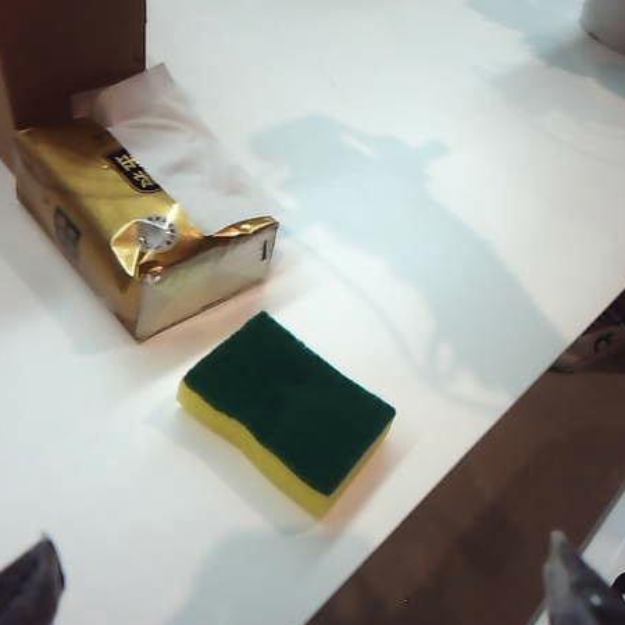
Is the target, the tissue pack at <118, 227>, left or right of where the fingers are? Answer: Left
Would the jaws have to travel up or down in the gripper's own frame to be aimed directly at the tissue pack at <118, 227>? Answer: Down
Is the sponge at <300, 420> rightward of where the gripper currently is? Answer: No
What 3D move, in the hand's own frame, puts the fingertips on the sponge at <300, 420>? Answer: 27 mm to the left, then 138 mm down, then 206 mm forward
